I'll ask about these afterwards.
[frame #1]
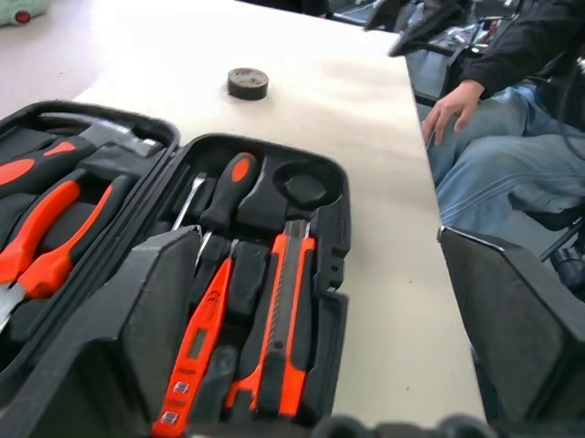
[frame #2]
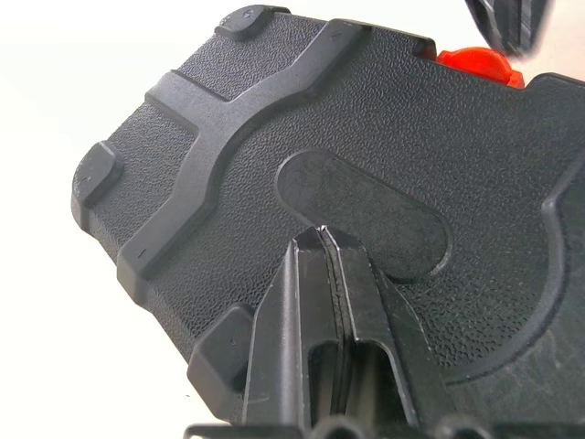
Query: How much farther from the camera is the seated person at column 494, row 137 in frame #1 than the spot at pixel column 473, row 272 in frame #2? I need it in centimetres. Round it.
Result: 77 cm
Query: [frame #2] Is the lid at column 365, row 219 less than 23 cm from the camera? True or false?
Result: true
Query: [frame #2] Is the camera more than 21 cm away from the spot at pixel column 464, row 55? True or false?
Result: false
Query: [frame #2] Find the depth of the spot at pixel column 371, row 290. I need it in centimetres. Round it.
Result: 7 cm
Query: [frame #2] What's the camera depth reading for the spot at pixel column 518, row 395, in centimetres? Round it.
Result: 8 cm
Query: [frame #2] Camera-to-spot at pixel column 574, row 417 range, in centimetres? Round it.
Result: 8 cm
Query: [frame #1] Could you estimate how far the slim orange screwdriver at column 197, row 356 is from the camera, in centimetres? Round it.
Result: 19 cm
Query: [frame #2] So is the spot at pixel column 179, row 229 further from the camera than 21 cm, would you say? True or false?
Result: false
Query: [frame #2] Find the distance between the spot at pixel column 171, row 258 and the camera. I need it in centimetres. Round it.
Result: 14 cm
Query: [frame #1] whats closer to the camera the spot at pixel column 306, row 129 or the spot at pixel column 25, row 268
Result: the spot at pixel column 25, row 268
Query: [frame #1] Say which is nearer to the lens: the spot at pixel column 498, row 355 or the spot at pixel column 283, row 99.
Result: the spot at pixel column 498, row 355
